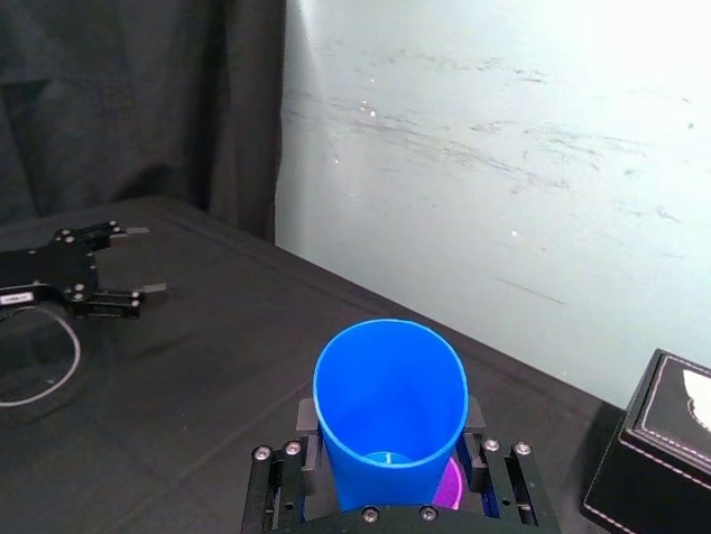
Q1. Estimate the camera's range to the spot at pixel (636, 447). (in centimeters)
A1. 29.3 centimeters.

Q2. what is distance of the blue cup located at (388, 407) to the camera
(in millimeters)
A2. 201 millimeters.

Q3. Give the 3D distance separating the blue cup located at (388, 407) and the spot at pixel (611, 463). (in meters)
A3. 0.214 meters.

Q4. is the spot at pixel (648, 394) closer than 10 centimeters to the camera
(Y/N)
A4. N.

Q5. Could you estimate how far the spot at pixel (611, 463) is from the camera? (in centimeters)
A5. 30.9 centimeters.

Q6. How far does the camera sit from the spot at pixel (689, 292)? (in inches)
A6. 23.2 inches.

